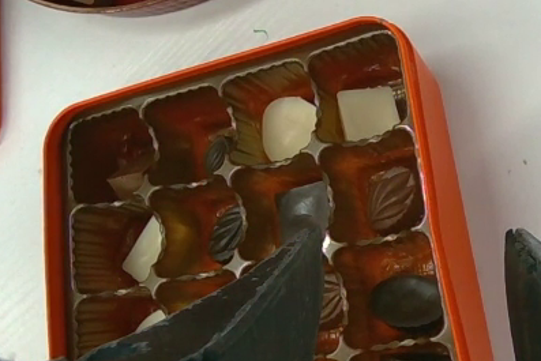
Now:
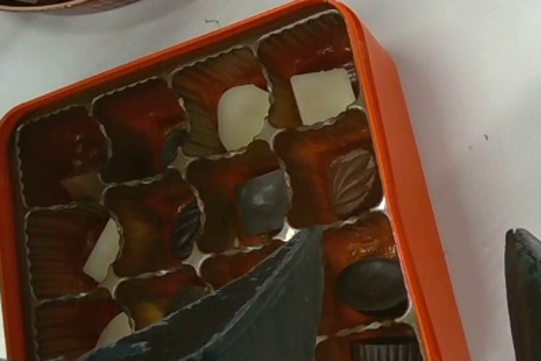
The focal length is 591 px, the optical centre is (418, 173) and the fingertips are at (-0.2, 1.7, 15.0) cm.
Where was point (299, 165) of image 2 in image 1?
[339, 178]
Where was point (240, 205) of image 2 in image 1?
[279, 213]
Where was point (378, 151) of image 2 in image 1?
[421, 170]
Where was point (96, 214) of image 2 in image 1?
[137, 213]
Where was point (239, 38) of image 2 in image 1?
[290, 52]
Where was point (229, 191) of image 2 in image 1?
[270, 199]
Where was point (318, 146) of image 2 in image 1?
[359, 161]
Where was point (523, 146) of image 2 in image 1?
out of view
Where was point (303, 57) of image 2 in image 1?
[350, 73]
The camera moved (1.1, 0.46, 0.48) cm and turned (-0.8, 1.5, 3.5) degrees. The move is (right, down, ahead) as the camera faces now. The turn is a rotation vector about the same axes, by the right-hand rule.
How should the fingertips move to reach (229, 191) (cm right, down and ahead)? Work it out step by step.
Same point in image 1: (270, 199)
Lens distortion: small
Without the rotation = (270, 199) rotated by (0.8, -1.5, -3.5) degrees = (255, 200)
Parallax in x = 255 − 229 = 26 px
Pixels from centre = 255 − 418 = -163 px
Depth = (focal length × move right − pixels from centre × move ahead) ÷ parallax = (591 × 1.1 − (-163) × 0.48) ÷ 26 = (650.1 − (-78.24)) ÷ 26 = 728.34 ÷ 26 = 28.0 cm
Right of the camera = (x − centre x) × depth ÷ focal length = (229 − 418) × 28.0 ÷ 591 = -9.0 cm
Down from the camera = (y − centre y) × depth ÷ focal length = (191 − 173) × 28.0 ÷ 591 = 0.9 cm
Offset = (right, down, depth) − fingertips = (-9.0, 0.9, 28.0) − (-0.2, 1.7, 15.0) = (-8.8, -0.8, 13.0) cm
Would the fingertips close on that exact spot? no
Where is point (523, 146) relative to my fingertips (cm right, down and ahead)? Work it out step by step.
Same point in image 1: out of view, so can't triangulate
Depth by eye ≈ 26.9 cm
Right of the camera = (x − centre x) × depth ÷ focal length = (523 − 418) × 26.9 ÷ 591 = 4.8 cm
Down from the camera = (y − centre y) × depth ÷ focal length = (146 − 173) × 26.9 ÷ 591 = -1.2 cm
Offset = (right, down, depth) − fingertips = (4.8, -1.2, 26.9) − (-0.2, 1.7, 15.0) = (5.0, -2.9, 11.9) cm
Would the fingertips close on that exact spot? no
